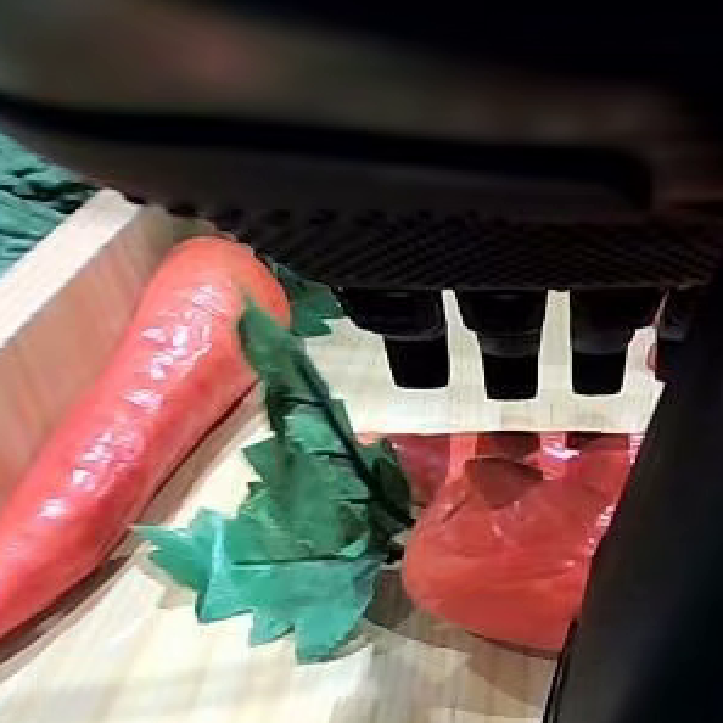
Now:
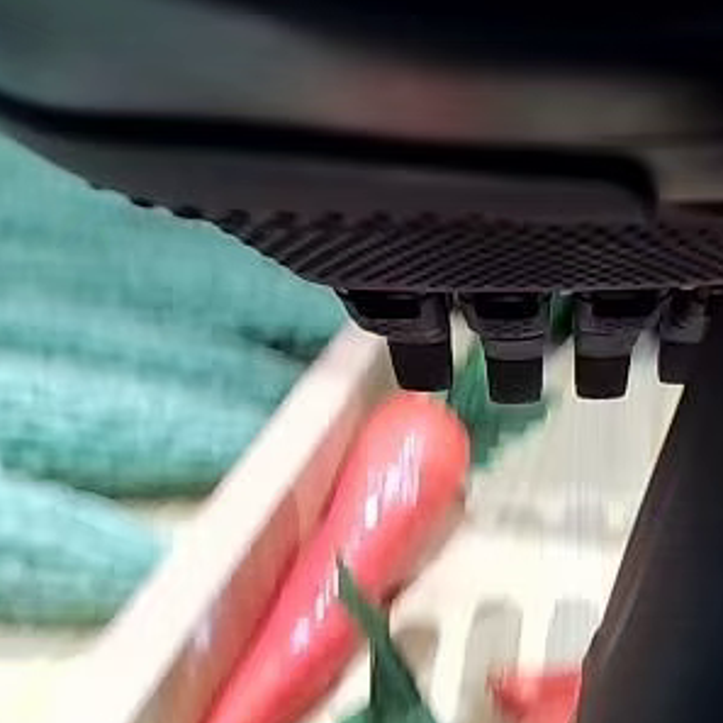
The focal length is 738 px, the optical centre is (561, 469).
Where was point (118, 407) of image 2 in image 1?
out of view
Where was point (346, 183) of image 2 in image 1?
on the gripper
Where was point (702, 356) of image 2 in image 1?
on the gripper
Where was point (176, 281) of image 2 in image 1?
out of view
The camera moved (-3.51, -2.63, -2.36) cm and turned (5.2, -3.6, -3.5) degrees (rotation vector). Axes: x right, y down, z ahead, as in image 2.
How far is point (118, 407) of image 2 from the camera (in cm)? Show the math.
Match in image 1: out of view, so can't triangulate
Depth by eye ≈ 24.2 cm
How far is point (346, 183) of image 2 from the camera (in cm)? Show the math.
Match in image 1: it moves with the camera, so can't triangulate
Depth by eye ≈ 6.0 cm
